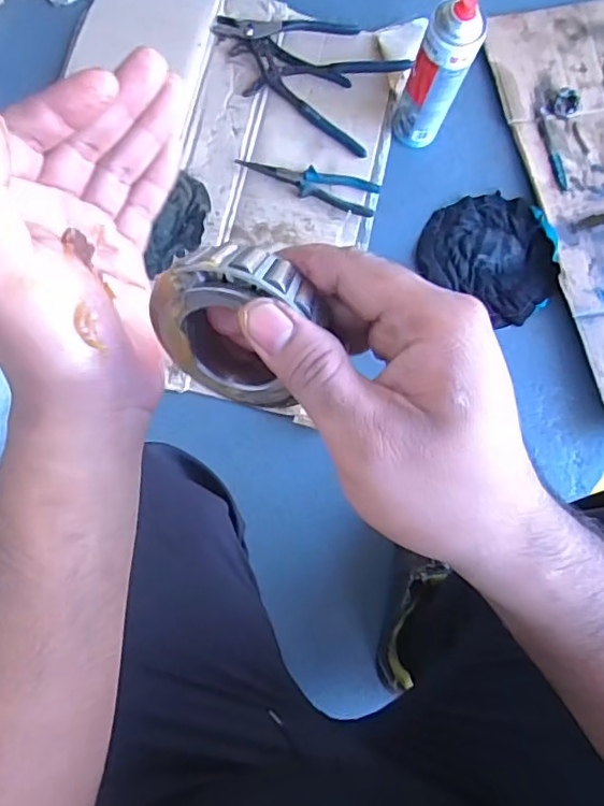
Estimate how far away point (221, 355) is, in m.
0.219
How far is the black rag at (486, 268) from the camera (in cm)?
83.5
